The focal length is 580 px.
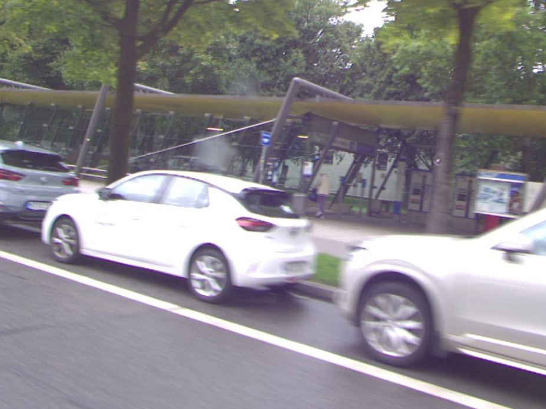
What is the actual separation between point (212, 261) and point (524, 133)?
1492 cm

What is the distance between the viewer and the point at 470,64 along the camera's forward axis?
25.4 feet

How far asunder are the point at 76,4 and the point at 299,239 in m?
7.37

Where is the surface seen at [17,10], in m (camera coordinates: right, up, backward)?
(-6.39, 4.73, -15.25)

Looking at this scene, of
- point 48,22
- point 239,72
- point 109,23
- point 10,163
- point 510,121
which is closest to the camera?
point 10,163

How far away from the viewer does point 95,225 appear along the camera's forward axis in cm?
795

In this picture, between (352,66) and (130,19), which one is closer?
(130,19)

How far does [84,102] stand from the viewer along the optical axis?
27.2 metres

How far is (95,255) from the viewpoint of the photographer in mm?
7949

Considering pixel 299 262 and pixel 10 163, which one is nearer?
pixel 299 262

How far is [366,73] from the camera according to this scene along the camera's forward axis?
40.5m

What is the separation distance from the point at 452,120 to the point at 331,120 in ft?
40.5

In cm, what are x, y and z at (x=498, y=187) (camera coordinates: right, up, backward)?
(598, 44, -1479)

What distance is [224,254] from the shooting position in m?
6.77

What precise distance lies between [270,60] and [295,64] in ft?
7.10

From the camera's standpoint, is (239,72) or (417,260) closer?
(417,260)

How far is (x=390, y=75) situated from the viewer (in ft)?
113

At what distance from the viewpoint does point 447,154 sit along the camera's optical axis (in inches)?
313

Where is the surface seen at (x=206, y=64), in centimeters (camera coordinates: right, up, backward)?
(-336, 693, -3000)

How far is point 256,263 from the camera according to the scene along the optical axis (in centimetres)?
670

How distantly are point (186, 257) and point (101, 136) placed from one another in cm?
1904

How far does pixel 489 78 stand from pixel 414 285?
1796 cm

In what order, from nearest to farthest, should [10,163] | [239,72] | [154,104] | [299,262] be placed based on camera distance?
[299,262], [10,163], [154,104], [239,72]
